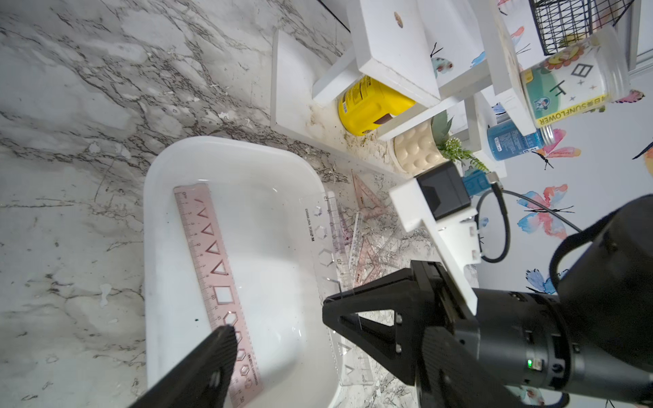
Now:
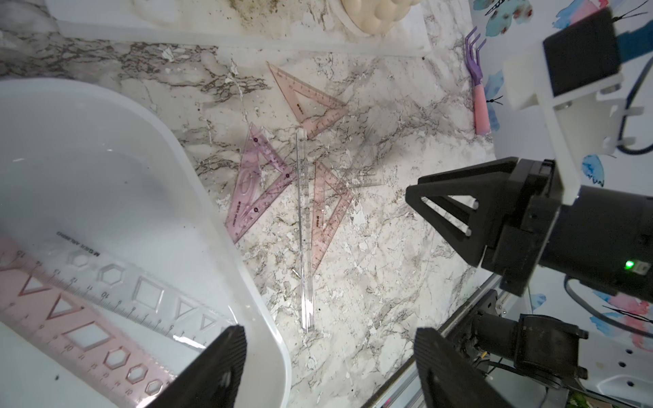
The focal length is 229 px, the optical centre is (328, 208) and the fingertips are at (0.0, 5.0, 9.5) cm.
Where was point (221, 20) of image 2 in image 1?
[338, 143]
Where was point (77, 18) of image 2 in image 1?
[282, 124]
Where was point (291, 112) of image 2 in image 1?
[357, 200]
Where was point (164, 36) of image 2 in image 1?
[311, 142]
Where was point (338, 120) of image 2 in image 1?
[380, 215]
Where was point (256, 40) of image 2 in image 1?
[349, 156]
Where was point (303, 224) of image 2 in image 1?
[350, 276]
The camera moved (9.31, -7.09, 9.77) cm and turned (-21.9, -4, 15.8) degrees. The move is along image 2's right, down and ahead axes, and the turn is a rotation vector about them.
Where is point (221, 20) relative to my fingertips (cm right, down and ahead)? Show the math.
Same point in image 1: (338, 143)
Lens distortion: small
With the camera's turn undone = (338, 143) rotated by (21.9, 4, -15.8) degrees = (322, 29)
Disparity in x = 322 − 221 = 101 px
Pixels from centre = 322 − 328 = -6 px
Depth = (focal length × move right − pixels from centre × move ahead) ÷ disparity = (229 × 9.31 − (-6) × 9.77) ÷ 101 = (2131.99 − (-58.62)) ÷ 101 = 2190.61 ÷ 101 = 21.7 cm
Right of the camera ≈ -10.2 cm
Down from the camera ≈ -16.7 cm
From the fingertips = (right, down, depth) − fingertips = (-10.2, -16.7, 21.7) − (0.0, 5.0, 9.5) = (-10.2, -21.7, 12.2) cm
If I closed now, would that point be between the fingertips? no
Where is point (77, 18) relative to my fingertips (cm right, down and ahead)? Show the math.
Same point in image 1: (282, 124)
Lens distortion: small
With the camera's turn undone = (282, 124) rotated by (21.9, 4, -15.8) degrees = (250, 25)
Disparity in x = 250 − 77 = 173 px
Pixels from centre = 250 − 328 = -78 px
Depth = (focal length × move right − pixels from centre × move ahead) ÷ disparity = (229 × 9.31 − (-78) × 9.77) ÷ 173 = (2131.99 − (-762.06)) ÷ 173 = 2894.05 ÷ 173 = 16.7 cm
Right of the camera ≈ -18.4 cm
Down from the camera ≈ -13.0 cm
From the fingertips = (right, down, depth) − fingertips = (-18.4, -13.0, 16.7) − (0.0, 5.0, 9.5) = (-18.4, -18.0, 7.2) cm
If I closed now, would that point be between the fingertips? no
